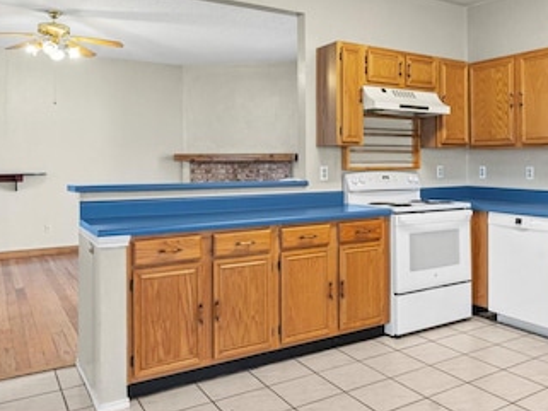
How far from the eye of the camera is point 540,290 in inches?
138

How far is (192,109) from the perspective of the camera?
8.38 meters

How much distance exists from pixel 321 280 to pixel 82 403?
145 centimetres

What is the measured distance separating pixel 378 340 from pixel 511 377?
3.31 feet

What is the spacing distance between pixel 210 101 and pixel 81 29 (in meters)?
2.38

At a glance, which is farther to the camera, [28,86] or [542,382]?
[28,86]

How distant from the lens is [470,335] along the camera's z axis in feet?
12.2

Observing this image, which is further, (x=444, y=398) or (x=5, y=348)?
(x=5, y=348)

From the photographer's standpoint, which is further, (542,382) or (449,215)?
(449,215)

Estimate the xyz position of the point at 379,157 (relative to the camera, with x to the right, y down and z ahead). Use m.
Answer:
(0.88, -0.40, 4.42)

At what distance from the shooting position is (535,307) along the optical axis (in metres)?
3.57

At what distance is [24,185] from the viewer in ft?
25.0

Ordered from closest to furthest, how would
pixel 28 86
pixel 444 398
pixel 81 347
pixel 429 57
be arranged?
pixel 444 398 < pixel 81 347 < pixel 429 57 < pixel 28 86

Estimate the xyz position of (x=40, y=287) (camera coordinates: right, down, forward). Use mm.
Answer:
(-2231, 781, 5925)

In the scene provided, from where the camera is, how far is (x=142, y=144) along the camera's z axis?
26.9ft

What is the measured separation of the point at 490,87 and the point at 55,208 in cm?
587

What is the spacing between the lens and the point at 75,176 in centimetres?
788

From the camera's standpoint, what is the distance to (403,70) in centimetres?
415

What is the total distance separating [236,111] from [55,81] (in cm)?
237

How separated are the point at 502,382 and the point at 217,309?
5.40 feet

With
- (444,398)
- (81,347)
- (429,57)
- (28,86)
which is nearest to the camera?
(444,398)

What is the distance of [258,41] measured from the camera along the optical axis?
6611 mm

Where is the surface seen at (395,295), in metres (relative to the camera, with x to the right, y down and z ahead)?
(0.85, 0.63, 3.75)
